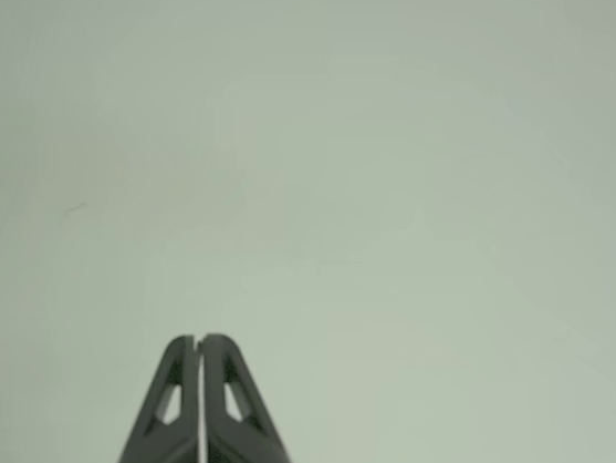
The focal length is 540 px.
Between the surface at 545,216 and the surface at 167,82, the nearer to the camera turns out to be the surface at 167,82.
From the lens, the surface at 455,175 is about 61 centimetres away.
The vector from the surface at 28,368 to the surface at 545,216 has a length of 61 centimetres.
